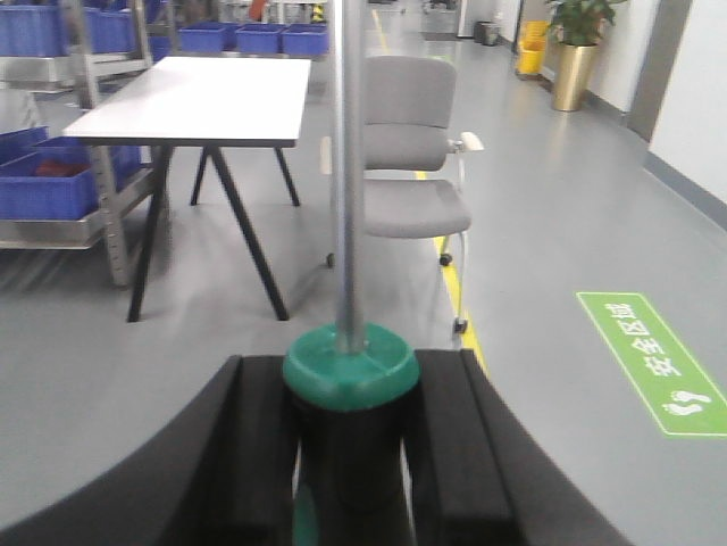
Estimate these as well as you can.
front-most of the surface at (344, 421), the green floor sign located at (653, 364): The surface at (344, 421).
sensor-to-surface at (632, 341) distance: 1.97 metres.
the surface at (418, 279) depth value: 2.30 metres.
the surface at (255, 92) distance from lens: 2.06 metres.
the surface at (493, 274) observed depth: 2.34 metres.
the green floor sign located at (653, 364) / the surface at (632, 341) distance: 0.12 metres.
